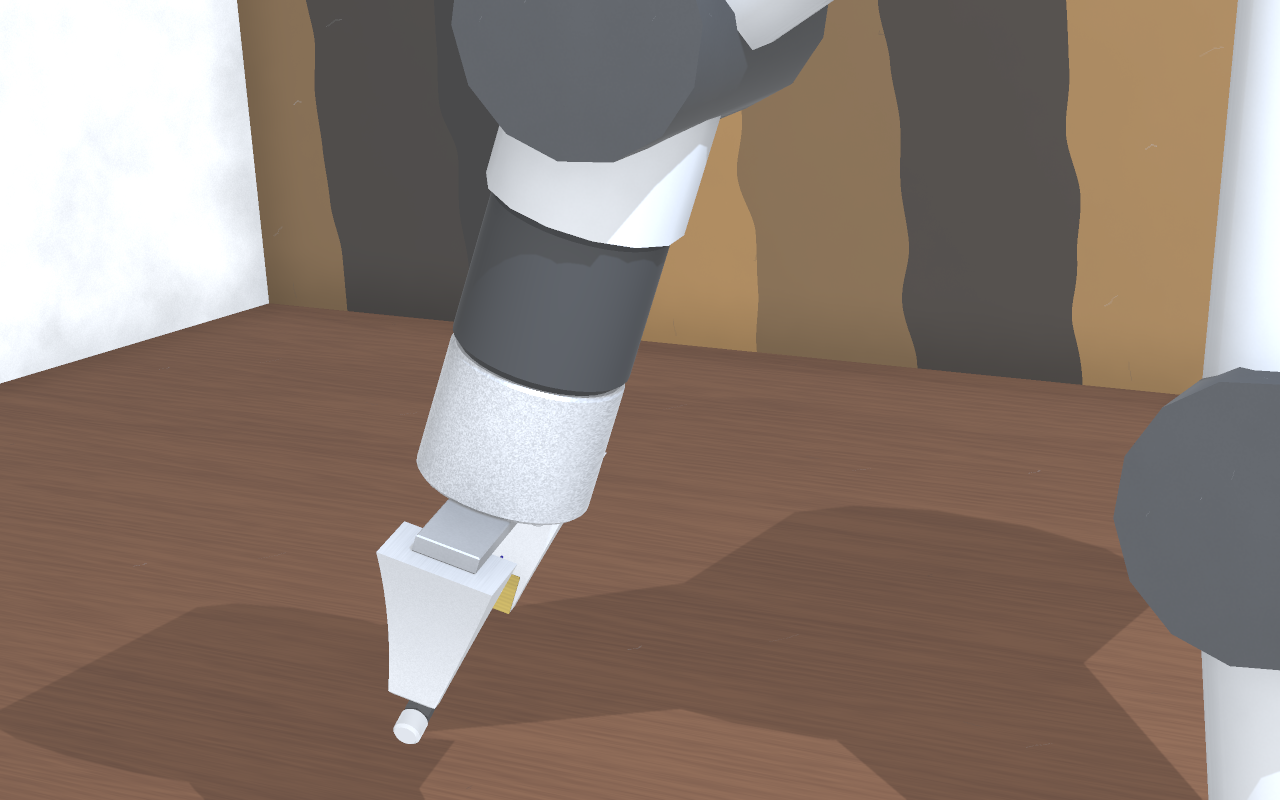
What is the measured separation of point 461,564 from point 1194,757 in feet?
1.073

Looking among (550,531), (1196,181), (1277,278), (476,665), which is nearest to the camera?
(1277,278)

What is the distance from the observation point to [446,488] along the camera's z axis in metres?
1.209

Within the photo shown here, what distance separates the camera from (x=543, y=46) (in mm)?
1137

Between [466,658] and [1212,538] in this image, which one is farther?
[466,658]

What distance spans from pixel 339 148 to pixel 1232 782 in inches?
47.82

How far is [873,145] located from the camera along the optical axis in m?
1.979

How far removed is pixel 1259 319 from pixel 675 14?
19.7 cm

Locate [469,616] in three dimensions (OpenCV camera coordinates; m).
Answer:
(-0.054, 0.069, 1.181)

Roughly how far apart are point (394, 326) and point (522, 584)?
0.932 meters

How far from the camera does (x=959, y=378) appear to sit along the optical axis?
77.35 inches

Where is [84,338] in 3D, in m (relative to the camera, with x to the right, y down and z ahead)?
(-0.327, -0.036, 2.190)

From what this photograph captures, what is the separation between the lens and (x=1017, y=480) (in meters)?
1.756

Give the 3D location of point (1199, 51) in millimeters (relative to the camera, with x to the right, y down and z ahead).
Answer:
(276, -172, 1838)

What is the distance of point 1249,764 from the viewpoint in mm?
1097

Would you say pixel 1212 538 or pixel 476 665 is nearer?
pixel 1212 538

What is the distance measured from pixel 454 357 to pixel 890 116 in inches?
31.47

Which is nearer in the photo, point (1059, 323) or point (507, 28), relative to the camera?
point (507, 28)

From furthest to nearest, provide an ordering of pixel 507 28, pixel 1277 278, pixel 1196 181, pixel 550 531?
pixel 1196 181, pixel 550 531, pixel 507 28, pixel 1277 278

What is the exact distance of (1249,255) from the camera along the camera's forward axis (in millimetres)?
1061

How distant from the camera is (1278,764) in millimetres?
1091

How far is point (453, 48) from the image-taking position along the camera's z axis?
7.076 ft

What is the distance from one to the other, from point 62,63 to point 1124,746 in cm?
98.9
